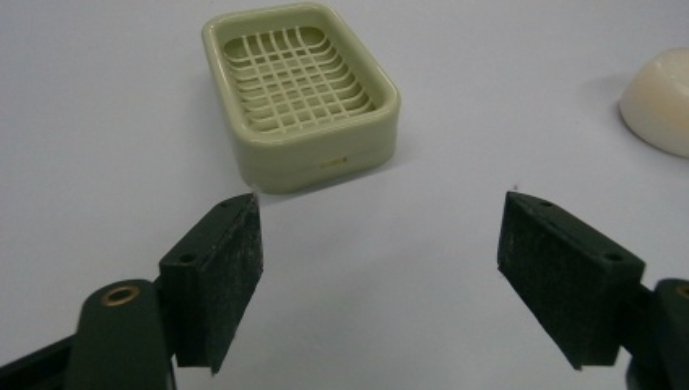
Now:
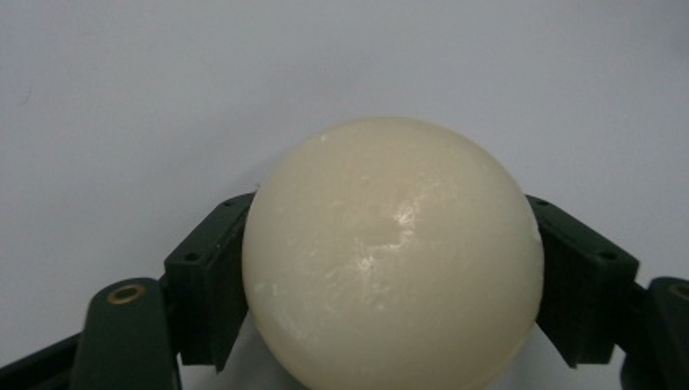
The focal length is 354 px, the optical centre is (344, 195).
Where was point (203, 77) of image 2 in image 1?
[555, 41]
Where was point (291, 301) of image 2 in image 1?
[666, 94]
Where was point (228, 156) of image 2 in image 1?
[578, 71]
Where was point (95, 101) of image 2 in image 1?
[503, 38]
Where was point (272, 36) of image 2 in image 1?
[586, 33]
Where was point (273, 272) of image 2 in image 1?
[654, 86]
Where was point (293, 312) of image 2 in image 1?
[667, 97]
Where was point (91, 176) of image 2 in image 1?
[513, 63]
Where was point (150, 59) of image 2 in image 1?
[524, 28]
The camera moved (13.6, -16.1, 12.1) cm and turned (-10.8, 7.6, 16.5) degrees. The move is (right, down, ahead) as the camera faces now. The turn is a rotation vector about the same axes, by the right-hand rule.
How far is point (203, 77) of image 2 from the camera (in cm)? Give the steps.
Same point in image 1: (555, 41)
Lens distortion: small
Corrected for the turn = (555, 41) rotated by (10.8, -7.6, -16.5) degrees = (454, -85)
Shift in x = 454 − 203 = 251 px
Pixels from centre = 454 − 344 = 110 px
Depth = (focal length × move right − pixels from centre × move ahead) ÷ shift = (354 × 13.6 − 110 × 12.1) ÷ 251 = (4814.4 − 1331) ÷ 251 = 3483.4 ÷ 251 = 13.9 cm
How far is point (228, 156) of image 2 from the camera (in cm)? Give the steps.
Same point in image 1: (578, 71)
Lens distortion: small
Corrected for the turn = (578, 71) rotated by (10.8, -7.6, -16.5) degrees = (482, -56)
Shift in x = 482 − 228 = 254 px
Pixels from centre = 482 − 344 = 138 px
Depth = (focal length × move right − pixels from centre × move ahead) ÷ shift = (354 × 13.6 − 138 × 12.1) ÷ 254 = (4814.4 − 1669.8) ÷ 254 = 3144.6 ÷ 254 = 12.4 cm
